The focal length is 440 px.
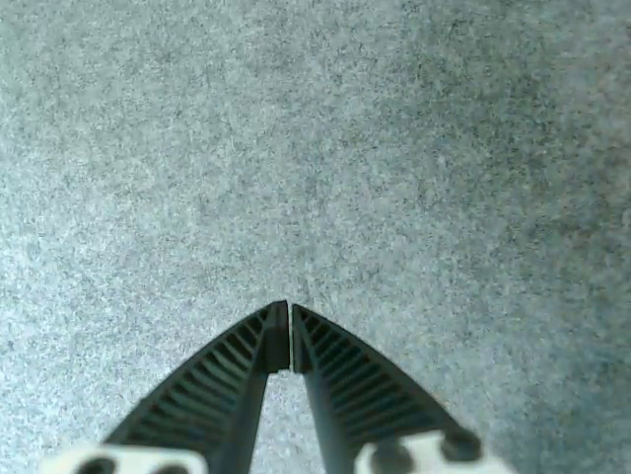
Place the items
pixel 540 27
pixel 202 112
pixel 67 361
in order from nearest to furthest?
pixel 540 27 → pixel 202 112 → pixel 67 361

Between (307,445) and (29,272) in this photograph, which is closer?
(307,445)

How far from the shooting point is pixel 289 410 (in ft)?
0.93

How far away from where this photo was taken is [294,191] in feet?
0.89

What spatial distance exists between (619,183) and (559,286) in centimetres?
6.4

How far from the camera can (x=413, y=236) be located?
262mm

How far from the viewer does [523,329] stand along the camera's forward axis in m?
0.25

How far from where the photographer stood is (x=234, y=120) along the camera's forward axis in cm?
27.7

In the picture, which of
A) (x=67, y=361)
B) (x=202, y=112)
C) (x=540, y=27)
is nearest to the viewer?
(x=540, y=27)

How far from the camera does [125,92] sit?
289 mm

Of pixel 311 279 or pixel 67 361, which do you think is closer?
pixel 311 279

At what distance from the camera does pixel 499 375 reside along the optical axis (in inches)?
10.16

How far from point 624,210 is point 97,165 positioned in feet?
1.04

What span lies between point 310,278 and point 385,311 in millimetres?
49

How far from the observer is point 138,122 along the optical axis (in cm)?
28.8

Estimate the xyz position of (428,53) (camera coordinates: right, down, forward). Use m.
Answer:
(0.065, -0.104, 0.254)

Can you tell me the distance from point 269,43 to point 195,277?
0.500ft

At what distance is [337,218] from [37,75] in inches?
8.85

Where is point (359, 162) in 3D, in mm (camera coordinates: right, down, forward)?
(27, -45, 264)

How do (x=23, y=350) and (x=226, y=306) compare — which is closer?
(x=226, y=306)

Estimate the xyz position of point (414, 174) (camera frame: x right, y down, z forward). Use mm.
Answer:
(59, -37, 259)

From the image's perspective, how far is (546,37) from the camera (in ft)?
0.79

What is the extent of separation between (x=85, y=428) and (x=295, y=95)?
268 millimetres
